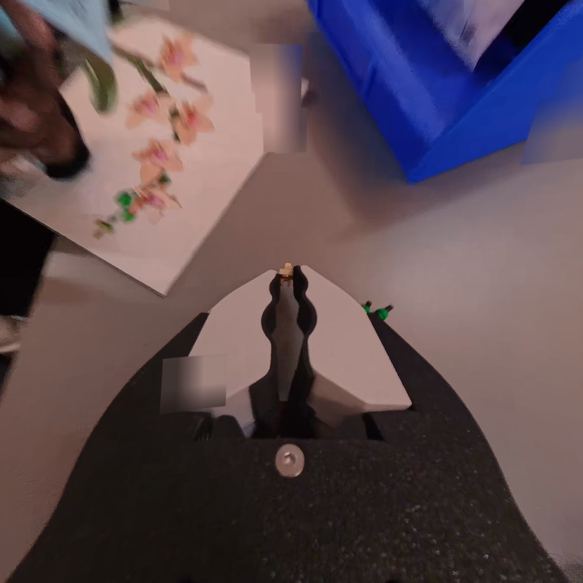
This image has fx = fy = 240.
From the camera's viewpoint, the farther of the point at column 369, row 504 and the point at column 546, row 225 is the point at column 546, row 225.
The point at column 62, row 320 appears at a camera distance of 16 centimetres.
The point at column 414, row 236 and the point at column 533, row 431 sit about 13 centimetres from each other.
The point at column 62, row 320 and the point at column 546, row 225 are 33 centimetres apart.
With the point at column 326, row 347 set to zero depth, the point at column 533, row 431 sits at 6 centimetres.
